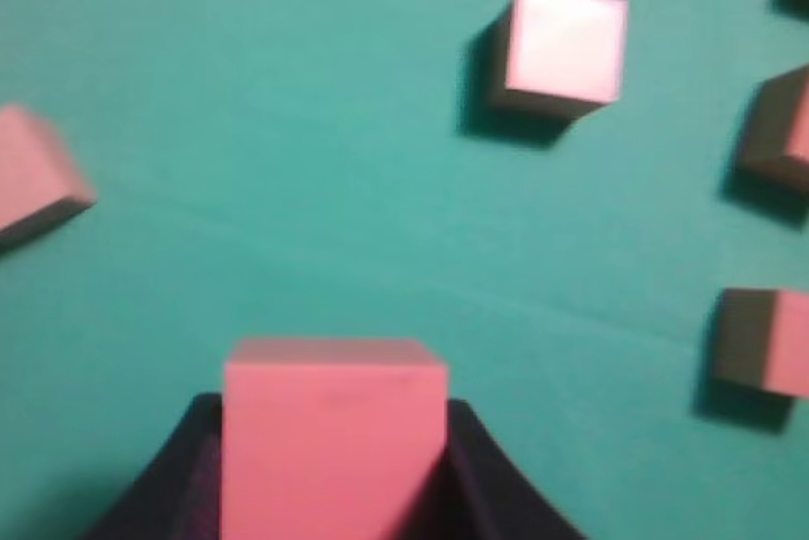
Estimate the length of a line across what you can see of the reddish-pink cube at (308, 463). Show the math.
Actual span: about 2.9 cm
Edge pixels: (221, 463), (439, 463)
Span in pixels = 439 - 221 = 218 px
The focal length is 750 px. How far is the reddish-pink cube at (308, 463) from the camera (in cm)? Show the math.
Distance from the camera = focal length * actual span / span in pixels = 750 * 2.9 / 218 = 10.0 cm
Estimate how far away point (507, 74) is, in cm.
21.8
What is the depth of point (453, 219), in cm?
24.2
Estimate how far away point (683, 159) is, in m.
0.25
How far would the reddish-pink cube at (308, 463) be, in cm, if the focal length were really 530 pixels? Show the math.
Distance from the camera = focal length * actual span / span in pixels = 530 * 2.9 / 218 = 7.1 cm
